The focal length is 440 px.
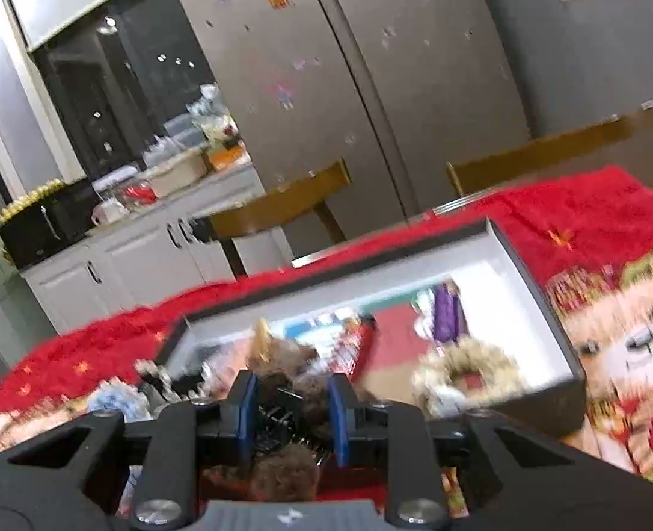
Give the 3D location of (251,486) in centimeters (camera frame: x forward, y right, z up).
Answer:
(12.4, -2.2, -6.8)

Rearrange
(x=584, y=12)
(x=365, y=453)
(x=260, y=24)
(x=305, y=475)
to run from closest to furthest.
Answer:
(x=365, y=453) < (x=305, y=475) < (x=584, y=12) < (x=260, y=24)

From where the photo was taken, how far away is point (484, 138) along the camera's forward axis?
1401 mm

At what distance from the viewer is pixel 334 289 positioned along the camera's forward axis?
42.1 cm

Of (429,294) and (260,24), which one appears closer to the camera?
(429,294)

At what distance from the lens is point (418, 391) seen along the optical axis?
10.03 inches

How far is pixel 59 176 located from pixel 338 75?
1718 millimetres

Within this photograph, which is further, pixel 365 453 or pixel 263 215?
pixel 263 215

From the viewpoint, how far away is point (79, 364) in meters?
0.554

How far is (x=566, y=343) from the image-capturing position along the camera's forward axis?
212 millimetres

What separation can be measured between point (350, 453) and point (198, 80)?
2.286 metres

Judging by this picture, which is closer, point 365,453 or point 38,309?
point 365,453

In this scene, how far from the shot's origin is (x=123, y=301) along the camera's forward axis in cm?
197.0

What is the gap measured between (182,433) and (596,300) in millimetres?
301

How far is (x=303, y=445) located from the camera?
13.0 cm

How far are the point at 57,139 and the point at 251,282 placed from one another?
84.55 inches

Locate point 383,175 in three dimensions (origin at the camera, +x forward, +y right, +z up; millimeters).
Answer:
(1440, 187, 293)

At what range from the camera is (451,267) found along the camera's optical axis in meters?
0.391

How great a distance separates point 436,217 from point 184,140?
1.727 m

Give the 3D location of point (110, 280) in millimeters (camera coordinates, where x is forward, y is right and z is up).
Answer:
(1925, -1007, -66)

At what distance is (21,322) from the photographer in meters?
1.975

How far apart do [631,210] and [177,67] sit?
219.8cm

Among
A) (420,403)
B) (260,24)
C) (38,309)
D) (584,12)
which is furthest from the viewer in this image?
(38,309)
